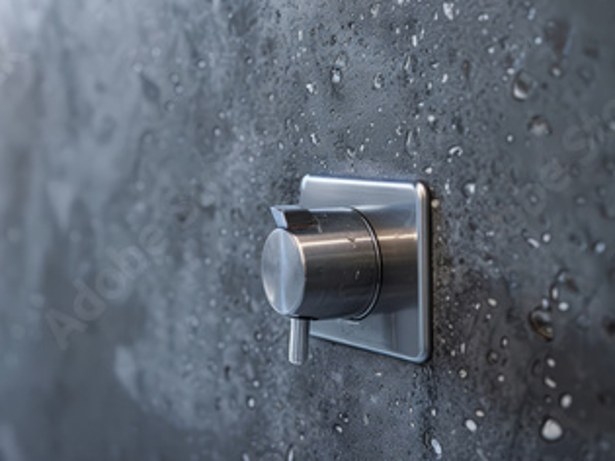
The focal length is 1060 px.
If I'm looking through this camera, how far away is the chrome wall plate at pixel (399, 264), in mm? Number only.
559
Which is closer to the camera if you compare the point at (211, 272) and the shower knob at pixel (321, 268)?
shower knob at pixel (321, 268)
From this vantage point, how far off is the wall-mounted fixture at pixel (352, 266), in mm? Number only.
554
How far is the point at (305, 231) from me, looking through this camera, in mm? Number only.
553
